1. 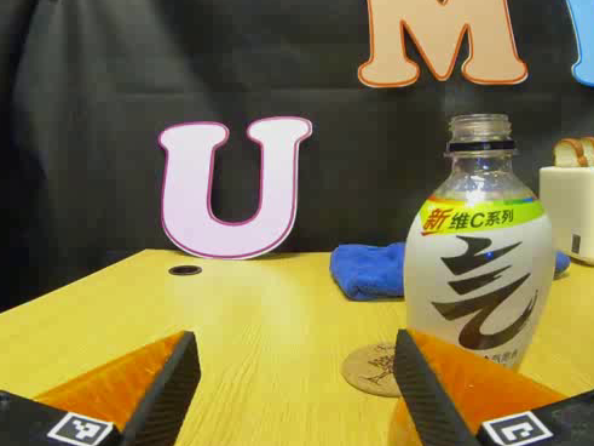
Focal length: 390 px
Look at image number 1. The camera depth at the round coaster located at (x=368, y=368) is 28.7 cm.
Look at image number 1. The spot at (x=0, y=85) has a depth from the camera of 55.7 cm.
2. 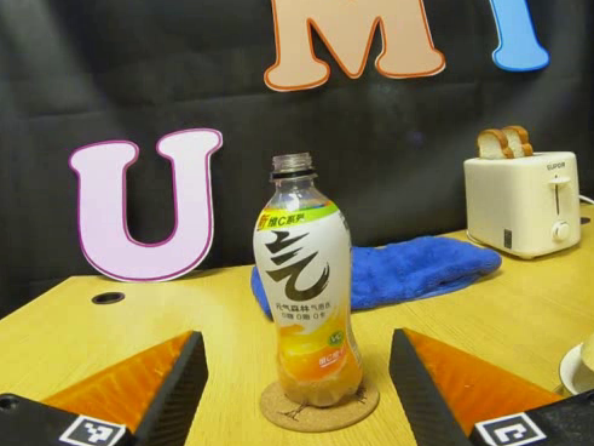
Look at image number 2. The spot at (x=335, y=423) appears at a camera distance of 23.7 cm.
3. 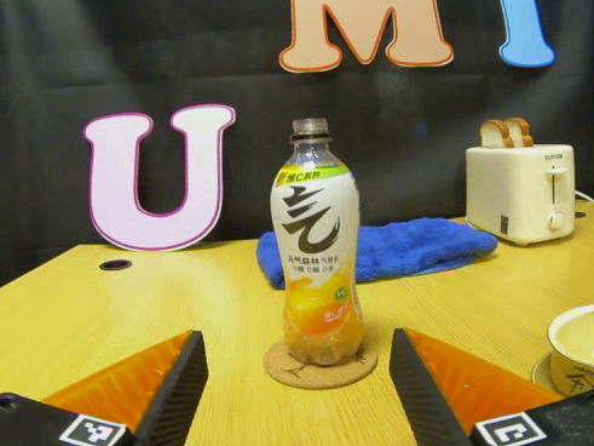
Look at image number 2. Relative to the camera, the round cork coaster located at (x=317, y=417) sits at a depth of 24.7 cm.
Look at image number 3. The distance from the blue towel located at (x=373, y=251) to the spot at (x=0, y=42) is 80.9 cm.
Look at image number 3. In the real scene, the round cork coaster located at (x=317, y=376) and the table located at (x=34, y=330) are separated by 29.0 cm, point to point.
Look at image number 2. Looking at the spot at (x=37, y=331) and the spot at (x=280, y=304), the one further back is the spot at (x=37, y=331).
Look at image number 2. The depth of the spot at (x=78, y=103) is 58.1 cm.
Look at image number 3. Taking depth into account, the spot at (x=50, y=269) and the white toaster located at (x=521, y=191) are 72.9 cm apart.
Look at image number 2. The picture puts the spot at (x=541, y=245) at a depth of 46.9 cm.
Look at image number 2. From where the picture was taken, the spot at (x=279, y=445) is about 22.2 cm away.
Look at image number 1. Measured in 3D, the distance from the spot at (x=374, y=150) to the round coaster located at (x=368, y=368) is 48.3 cm.
